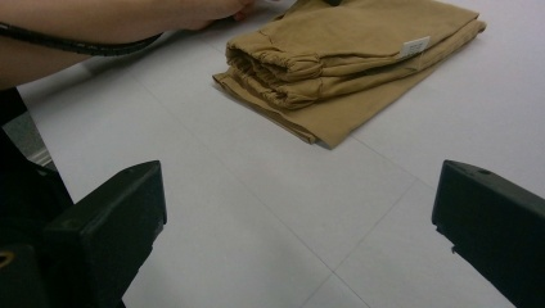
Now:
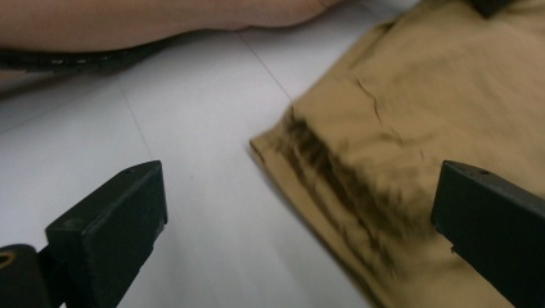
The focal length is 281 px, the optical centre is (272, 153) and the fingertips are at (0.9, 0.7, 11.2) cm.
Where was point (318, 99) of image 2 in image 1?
[240, 37]
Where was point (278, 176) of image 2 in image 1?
[231, 86]
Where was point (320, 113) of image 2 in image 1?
[242, 42]
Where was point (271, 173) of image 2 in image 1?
[227, 87]
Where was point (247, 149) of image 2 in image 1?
[213, 84]
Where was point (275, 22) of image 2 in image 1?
[217, 15]
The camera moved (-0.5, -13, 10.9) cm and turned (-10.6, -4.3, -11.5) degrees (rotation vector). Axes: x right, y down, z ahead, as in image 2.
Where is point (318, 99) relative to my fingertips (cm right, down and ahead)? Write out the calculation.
Same point in image 1: (240, 37)
Lens distortion: small
Without the rotation = (240, 37) rotated by (10.6, 4.3, 11.5) degrees = (291, -31)
Parallax in y = -31 - 99 = -130 px
Pixels from centre = -31 - 153 = -184 px
Depth = (focal length * move down - pixels from centre * move ahead) / parallax = (281 * (-13) - (-184) * 10.9) / (-130) = (-3653 - (-2005.6)) / (-130) = -1647.4 / (-130) = 12.7 cm
Right of the camera = (x - centre x) * depth / focal length = (318 - 272) * 12.7 / 281 = 2.1 cm
Down from the camera = (y - centre y) * depth / focal length = (99 - 153) * 12.7 / 281 = -2.4 cm
From the fingertips = (right, down, depth) - fingertips = (2.1, -2.4, 12.7) - (0.9, 0.7, 11.2) = (1.2, -3.1, 1.5) cm
Would the fingertips close on that exact spot? no
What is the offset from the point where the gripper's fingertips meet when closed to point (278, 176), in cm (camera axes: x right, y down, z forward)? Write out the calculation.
Same point in image 1: (231, 86)
Lens distortion: small
Without the rotation = (231, 86) rotated by (10.6, 4.3, 11.5) degrees = (271, 24)
Parallax in y = 24 - 176 = -152 px
Pixels from centre = 24 - 153 = -129 px
Depth = (focal length * move down - pixels from centre * move ahead) / parallax = (281 * (-13) - (-129) * 10.9) / (-152) = (-3653 - (-1406.1)) / (-152) = -2246.9 / (-152) = 14.8 cm
Right of the camera = (x - centre x) * depth / focal length = (278 - 272) * 14.8 / 281 = 0.3 cm
Down from the camera = (y - centre y) * depth / focal length = (176 - 153) * 14.8 / 281 = 1.2 cm
From the fingertips = (right, down, depth) - fingertips = (0.3, 1.2, 14.8) - (0.9, 0.7, 11.2) = (-0.6, 0.5, 3.6) cm
Would the fingertips close on that exact spot? no
